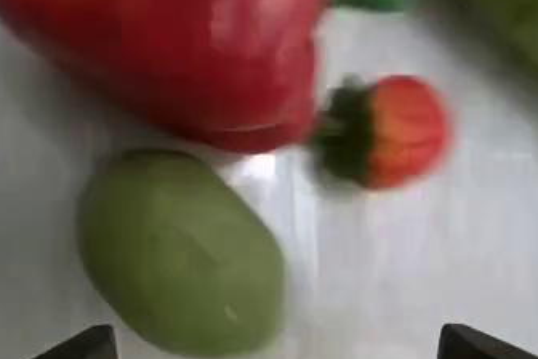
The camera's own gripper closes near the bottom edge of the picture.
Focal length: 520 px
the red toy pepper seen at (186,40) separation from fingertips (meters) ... 0.06
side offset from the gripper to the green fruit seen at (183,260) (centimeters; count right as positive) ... -2
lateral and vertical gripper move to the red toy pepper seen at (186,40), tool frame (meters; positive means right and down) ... -0.02, -0.06
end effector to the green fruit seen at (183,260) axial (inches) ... 1
